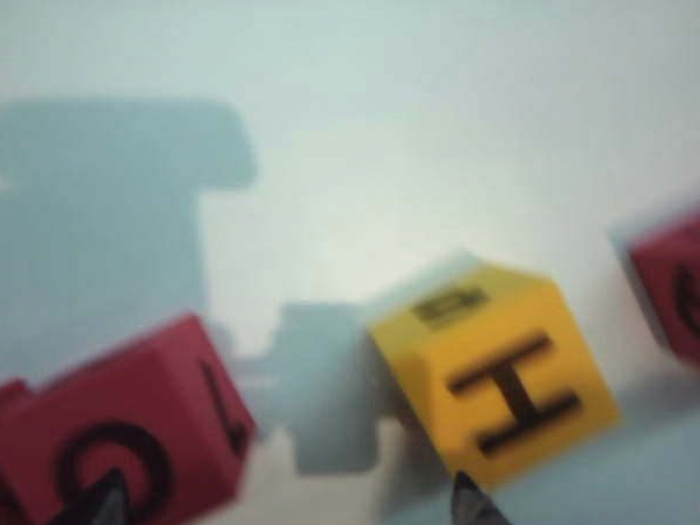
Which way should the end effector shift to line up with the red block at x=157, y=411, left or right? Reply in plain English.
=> In this image, the red block at x=157, y=411 sits on the gripper's left.
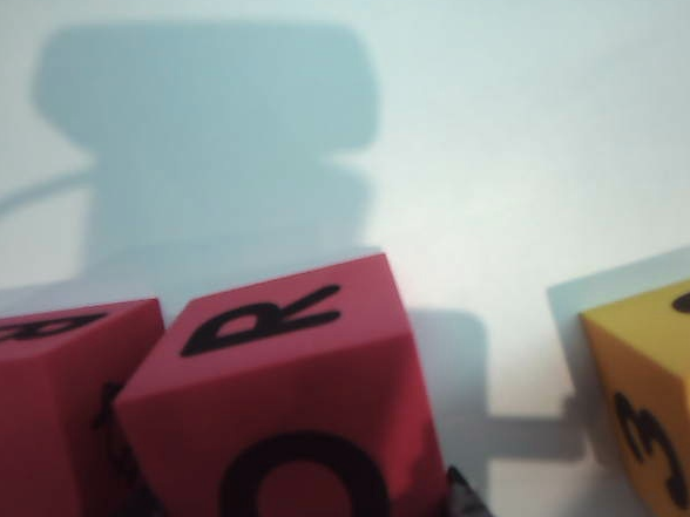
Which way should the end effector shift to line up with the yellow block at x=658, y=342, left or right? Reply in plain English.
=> In this image, the yellow block at x=658, y=342 sits on the gripper's right.
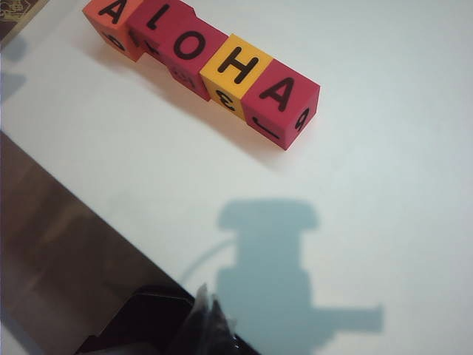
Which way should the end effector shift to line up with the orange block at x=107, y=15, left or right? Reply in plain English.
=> In this image, the orange block at x=107, y=15 sits on the gripper's left.
